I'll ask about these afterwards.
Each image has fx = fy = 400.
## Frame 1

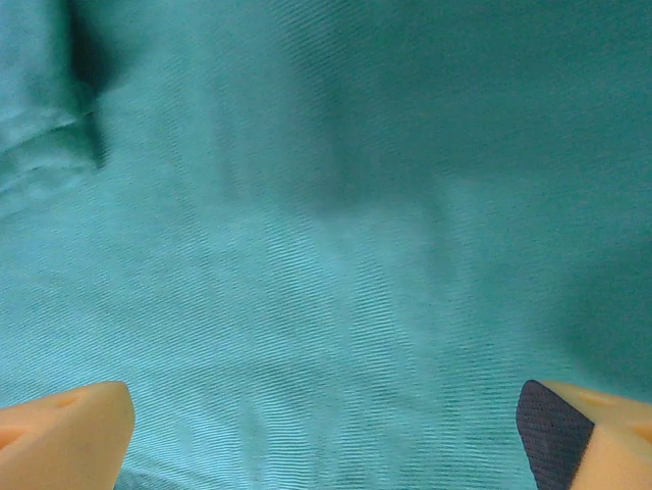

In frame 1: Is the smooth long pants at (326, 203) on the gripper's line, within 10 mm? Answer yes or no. no
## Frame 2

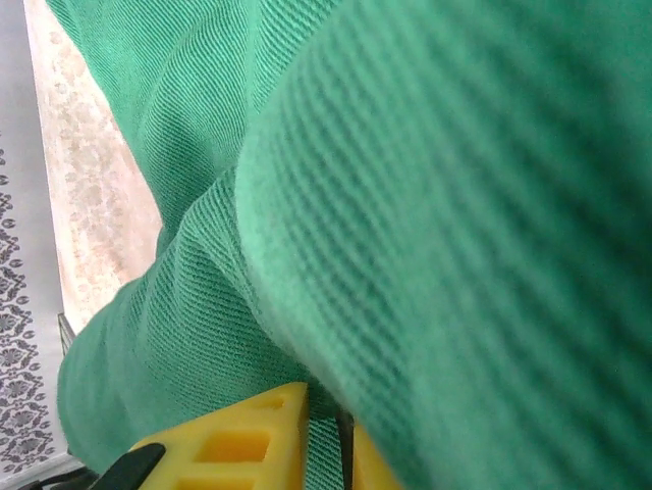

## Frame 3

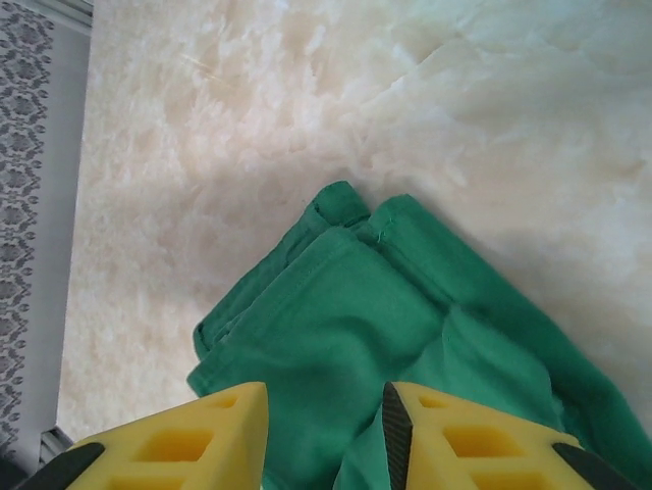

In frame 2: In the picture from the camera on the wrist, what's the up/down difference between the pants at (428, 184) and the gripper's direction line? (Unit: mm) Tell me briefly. Move 55 mm up.
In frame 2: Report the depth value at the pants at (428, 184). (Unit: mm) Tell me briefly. It's 60 mm away.
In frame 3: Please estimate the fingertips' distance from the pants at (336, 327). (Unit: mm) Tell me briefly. The fingertips are 172 mm from the pants at (336, 327).
